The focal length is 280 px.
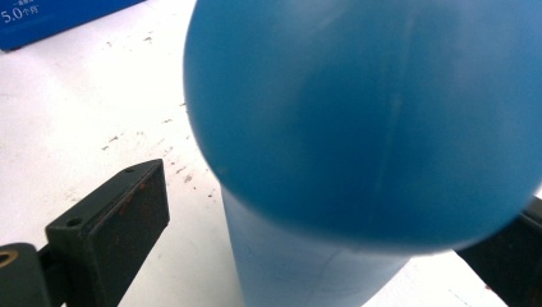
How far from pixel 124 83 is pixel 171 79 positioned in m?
0.044

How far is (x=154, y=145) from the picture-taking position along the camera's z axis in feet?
0.734

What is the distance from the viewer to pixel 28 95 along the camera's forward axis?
0.831 feet

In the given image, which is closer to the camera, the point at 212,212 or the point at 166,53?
the point at 212,212

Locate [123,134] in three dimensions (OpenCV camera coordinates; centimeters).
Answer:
(-12.2, -1.5, 22.9)

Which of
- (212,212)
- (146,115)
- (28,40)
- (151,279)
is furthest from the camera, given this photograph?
(28,40)

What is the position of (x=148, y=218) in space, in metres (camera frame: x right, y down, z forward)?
(-0.036, 0.019, 0.082)

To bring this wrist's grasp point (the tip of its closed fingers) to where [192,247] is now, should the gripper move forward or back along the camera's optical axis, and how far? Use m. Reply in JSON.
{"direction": "forward", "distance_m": 0.064}

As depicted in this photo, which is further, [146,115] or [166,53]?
[166,53]

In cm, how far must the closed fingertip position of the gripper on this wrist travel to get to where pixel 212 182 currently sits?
10.7

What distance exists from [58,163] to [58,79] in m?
0.104

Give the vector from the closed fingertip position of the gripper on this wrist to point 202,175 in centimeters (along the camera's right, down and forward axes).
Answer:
(-6.0, 1.0, 9.6)

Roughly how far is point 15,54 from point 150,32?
0.443 feet

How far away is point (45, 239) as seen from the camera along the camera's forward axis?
17.8 centimetres

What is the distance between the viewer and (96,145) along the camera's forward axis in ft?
0.730

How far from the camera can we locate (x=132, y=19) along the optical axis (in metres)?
0.333

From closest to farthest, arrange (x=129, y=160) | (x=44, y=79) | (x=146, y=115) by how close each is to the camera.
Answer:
(x=129, y=160), (x=146, y=115), (x=44, y=79)

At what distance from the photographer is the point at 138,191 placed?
0.251 ft

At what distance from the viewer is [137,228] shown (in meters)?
0.076

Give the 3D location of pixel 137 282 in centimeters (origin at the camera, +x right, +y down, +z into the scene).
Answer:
(-7.9, 7.7, 16.4)

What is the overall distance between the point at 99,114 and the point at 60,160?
0.050 m

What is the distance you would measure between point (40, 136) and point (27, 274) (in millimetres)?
228

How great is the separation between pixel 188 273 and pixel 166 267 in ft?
0.046

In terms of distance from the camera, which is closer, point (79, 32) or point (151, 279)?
point (151, 279)

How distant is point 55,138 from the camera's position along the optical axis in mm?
225

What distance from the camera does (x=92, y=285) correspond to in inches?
2.40

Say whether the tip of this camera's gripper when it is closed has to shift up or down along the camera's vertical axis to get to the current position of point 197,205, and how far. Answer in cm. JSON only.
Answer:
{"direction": "down", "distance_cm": 3.0}
